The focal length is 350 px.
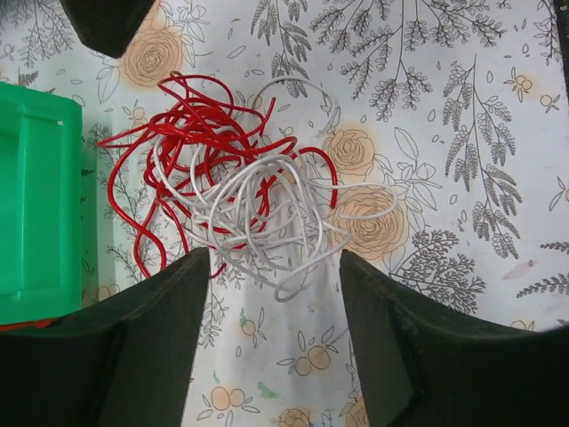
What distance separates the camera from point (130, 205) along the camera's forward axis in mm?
216

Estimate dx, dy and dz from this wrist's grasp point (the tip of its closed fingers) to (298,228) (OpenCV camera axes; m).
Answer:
(0.013, -0.012, 0.048)

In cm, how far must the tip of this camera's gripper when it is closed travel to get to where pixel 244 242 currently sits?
5.4

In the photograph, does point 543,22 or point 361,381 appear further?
point 543,22

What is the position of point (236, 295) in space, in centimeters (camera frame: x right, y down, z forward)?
(-2.4, 4.5, 19.9)

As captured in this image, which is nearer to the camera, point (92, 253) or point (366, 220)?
point (366, 220)

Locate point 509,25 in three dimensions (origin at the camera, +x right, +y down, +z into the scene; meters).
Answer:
(0.128, -0.105, 0.189)

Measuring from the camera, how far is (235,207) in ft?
0.637

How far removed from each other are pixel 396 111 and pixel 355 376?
14.6 cm

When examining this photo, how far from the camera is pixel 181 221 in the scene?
0.209m

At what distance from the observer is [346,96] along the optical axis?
200mm

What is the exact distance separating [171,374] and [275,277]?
0.347 feet

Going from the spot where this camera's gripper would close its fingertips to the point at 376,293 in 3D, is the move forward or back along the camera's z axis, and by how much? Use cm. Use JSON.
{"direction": "back", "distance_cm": 5.4}

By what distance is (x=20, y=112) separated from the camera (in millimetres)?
180

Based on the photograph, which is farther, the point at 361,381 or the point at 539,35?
the point at 539,35

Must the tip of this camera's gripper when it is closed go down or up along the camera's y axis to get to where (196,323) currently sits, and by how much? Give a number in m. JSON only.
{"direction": "down", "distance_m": 0.020}

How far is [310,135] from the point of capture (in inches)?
7.92

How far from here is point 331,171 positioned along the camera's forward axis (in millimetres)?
195

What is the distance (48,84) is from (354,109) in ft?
0.674

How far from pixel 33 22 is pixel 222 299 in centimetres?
23.5

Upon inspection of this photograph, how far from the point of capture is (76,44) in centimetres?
23.4

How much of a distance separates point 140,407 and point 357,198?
148 mm

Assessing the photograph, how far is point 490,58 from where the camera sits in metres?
0.189

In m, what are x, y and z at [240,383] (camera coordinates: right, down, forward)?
(-0.021, 0.093, 0.194)

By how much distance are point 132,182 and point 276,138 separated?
94 millimetres
